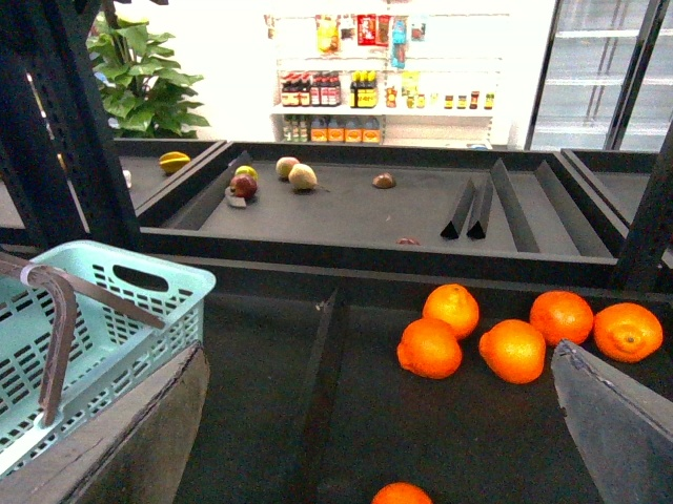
**Question:** Check whether the spot at pixel <280, 371> lies at a greater depth than the spot at pixel <641, 479>.
**Answer:** yes

**Question:** Check whether the spot at pixel <609, 343> lies at a greater depth than the spot at pixel <598, 383>.
**Answer:** yes

**Question:** Check whether the spot at pixel <399, 479> lies at a greater depth than the spot at pixel <634, 436>.
**Answer:** yes

**Question:** Is the separation between the spot at pixel <92, 459> and the camera under 4.3 cm?
**Answer:** no

**Question:** What's the distance between the spot at pixel <609, 343> and the spot at pixel <634, 436>? Give it in cm. No need to be exact.
**Answer:** 66 cm

**Question:** Between the spot at pixel <598, 383> and the spot at pixel <92, 459>, what's the distance? Give it in cm. No need to be exact.
**Answer:** 9 cm

**Question:** Say how far the spot at pixel <641, 479> is from the spot at pixel <399, 479>. Give it in cm. No need to be exact.
**Answer:** 50 cm

